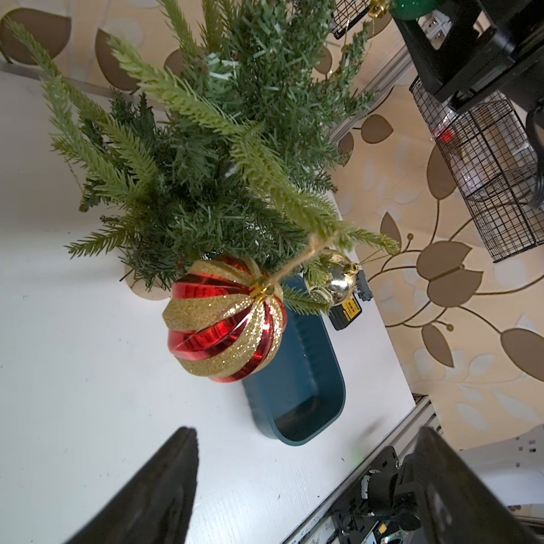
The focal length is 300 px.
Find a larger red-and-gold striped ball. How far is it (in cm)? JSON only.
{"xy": [225, 314], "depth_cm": 16.4}
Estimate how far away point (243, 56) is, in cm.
20.2
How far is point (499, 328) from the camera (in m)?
0.668
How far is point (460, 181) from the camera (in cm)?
54.7
